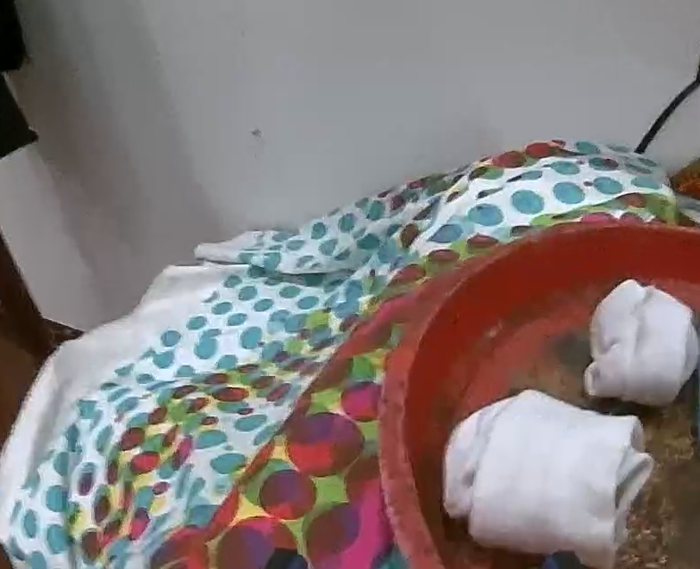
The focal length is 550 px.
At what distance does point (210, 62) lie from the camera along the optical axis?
2.179ft

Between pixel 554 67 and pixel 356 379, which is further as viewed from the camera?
pixel 554 67

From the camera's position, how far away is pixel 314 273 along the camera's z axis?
2.046ft

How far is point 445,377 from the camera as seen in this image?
0.257 meters

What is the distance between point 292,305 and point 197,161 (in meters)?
0.314

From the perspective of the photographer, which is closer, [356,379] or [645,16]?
[356,379]

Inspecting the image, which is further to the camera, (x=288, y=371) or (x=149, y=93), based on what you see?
(x=149, y=93)

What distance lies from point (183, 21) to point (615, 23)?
0.515m

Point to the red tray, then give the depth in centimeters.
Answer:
(422, 369), 23.4 centimeters

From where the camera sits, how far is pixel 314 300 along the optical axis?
1.981ft

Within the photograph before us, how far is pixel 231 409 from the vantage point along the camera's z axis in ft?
1.284

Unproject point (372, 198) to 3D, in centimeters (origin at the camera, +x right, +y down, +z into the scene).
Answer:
(2.4, -9.9, 62.4)

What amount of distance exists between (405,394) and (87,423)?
0.365 m

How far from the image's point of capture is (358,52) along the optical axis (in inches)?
22.17

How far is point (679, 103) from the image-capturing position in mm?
414

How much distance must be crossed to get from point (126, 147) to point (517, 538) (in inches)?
33.95

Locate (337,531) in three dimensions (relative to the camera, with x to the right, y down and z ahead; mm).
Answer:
(-7, 96, 200)

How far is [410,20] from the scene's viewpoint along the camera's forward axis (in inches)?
20.25
